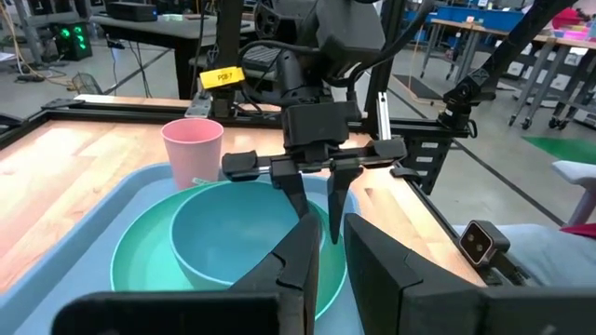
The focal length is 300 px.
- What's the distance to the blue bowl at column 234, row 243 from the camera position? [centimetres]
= 35.4
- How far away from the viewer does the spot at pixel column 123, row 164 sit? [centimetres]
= 53.1
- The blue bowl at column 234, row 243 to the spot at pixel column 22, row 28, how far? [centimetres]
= 503.7
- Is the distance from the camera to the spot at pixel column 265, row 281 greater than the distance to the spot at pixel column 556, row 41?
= No.
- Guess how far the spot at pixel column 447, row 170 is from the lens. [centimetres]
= 237.7
